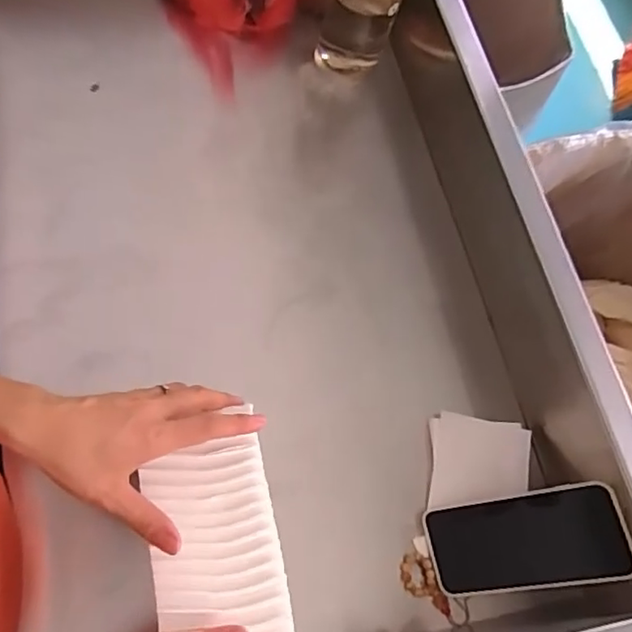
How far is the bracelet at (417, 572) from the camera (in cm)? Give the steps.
Edge pixels: (416, 551), (416, 597)
True size ≈ 4.1 cm
Size in pixels = 597 - 551 = 46 px
Focal length ≈ 570 px
Depth = focal length × true size / size in pixels = 570 × 4.1 / 46 = 50.8 cm
